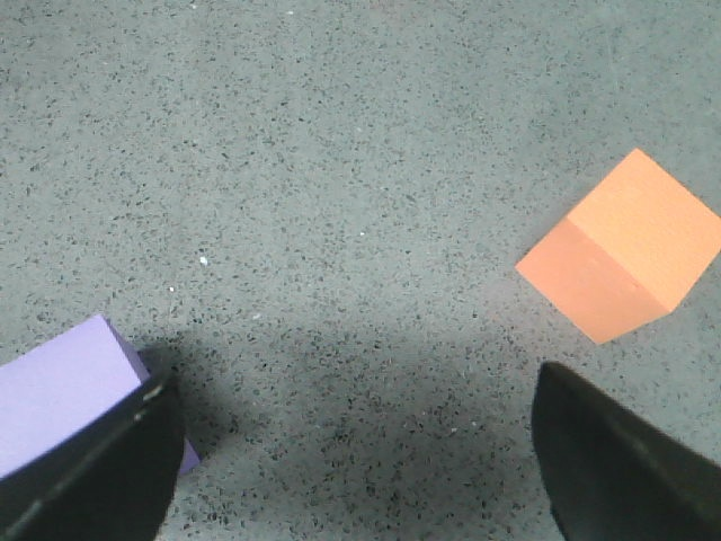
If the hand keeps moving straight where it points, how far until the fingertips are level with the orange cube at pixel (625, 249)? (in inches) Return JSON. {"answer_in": 5.4}
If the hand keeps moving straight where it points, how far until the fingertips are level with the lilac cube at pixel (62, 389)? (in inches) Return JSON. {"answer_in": 2.6}
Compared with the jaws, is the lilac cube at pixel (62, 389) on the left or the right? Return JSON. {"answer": "left"}
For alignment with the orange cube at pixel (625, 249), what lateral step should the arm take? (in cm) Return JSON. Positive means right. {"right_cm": 11.5}
